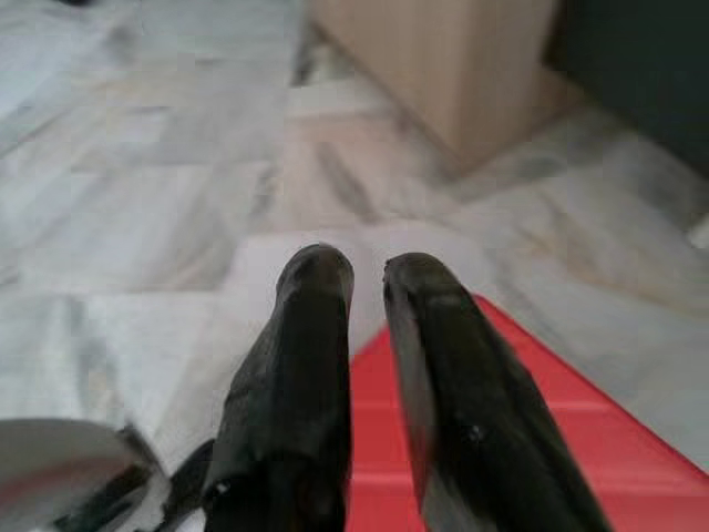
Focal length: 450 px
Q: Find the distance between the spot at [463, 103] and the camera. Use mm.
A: 717 millimeters or so.
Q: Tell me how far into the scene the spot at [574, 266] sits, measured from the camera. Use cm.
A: The camera is 79.3 centimeters from the spot at [574, 266].
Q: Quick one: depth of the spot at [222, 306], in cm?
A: The spot at [222, 306] sits about 82.7 centimeters away.
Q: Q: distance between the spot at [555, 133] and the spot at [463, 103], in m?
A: Just about 0.303 meters.
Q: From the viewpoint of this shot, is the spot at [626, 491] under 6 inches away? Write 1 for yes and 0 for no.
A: 0
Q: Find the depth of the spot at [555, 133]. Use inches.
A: About 35.7 inches.
